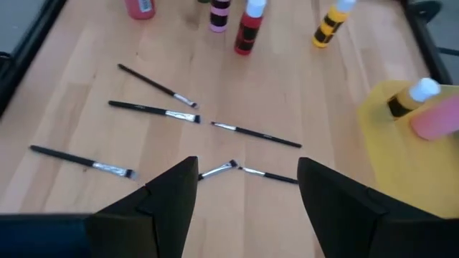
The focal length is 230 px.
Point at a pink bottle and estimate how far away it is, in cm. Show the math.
Pixel: (435, 122)
Opposite edges: (433, 107), (446, 134)
Apparent size = sqrt((446 - 433)**2 + (134 - 107)**2) = 30 px
Physical size ~ 4.7 cm
Distance = focal length * physical size / apparent size = 230 * 4.7 / 30 = 36.0 cm
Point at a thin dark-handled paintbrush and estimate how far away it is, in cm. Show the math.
Pixel: (123, 172)
Opposite edges: (30, 148), (136, 175)
Apparent size = sqrt((136 - 30)**2 + (175 - 148)**2) = 109 px
Physical size ~ 13.6 cm
Distance = focal length * physical size / apparent size = 230 * 13.6 / 109 = 28.7 cm
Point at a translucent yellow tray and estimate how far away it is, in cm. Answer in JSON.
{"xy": [426, 192], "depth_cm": 35.4}
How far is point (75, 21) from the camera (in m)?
0.39
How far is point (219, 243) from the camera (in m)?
0.28
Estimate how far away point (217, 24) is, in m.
0.42
